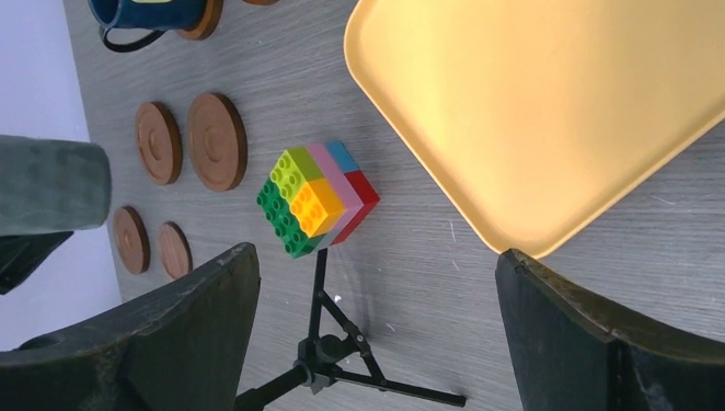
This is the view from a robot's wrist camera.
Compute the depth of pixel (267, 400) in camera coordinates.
Approx. 13.7 inches.
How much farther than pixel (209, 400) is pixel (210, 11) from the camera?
Approx. 14.8 inches.
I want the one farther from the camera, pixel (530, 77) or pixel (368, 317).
Pixel (368, 317).
